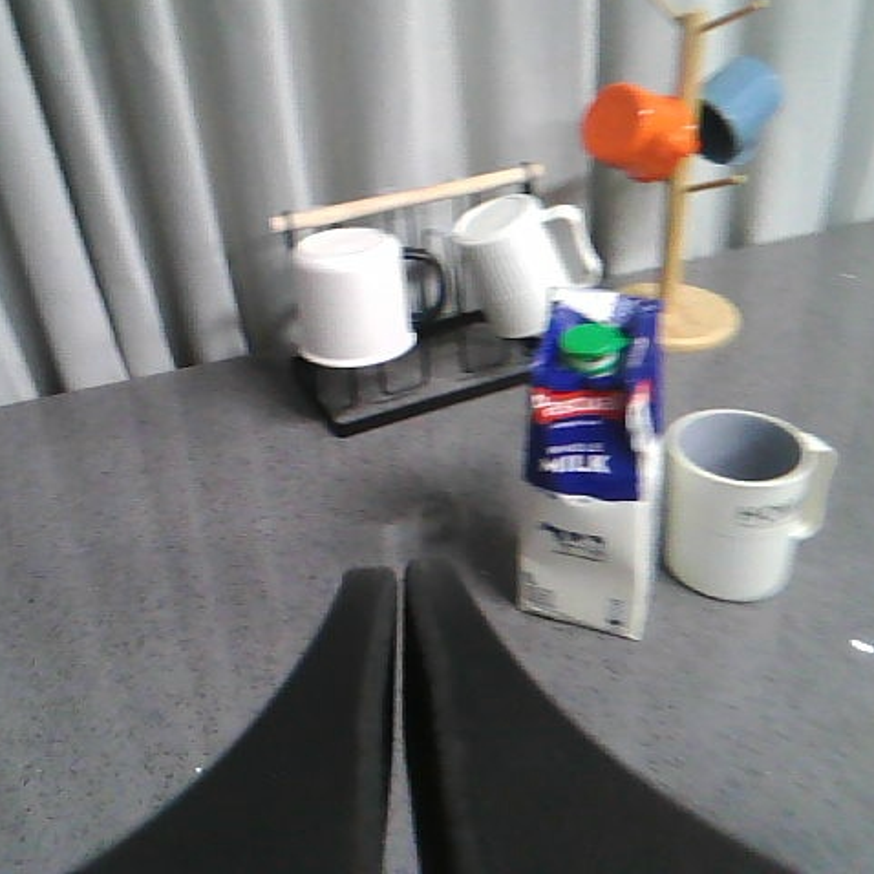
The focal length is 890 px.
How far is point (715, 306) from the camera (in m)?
0.908
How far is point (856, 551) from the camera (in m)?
0.604
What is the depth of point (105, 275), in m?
0.811
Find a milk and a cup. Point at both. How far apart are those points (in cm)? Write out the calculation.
Milk: pixel (591, 479), depth ≈ 49.8 cm
Cup: pixel (739, 503), depth ≈ 53.3 cm
Gap in the image plane ≈ 9.5 cm
Depth gap = 53.3 - 49.8 = 3.5 cm
Total distance = √(gap in the image plane² + depth gap²) = √(9.5² + 3.5²) = 10.1 cm
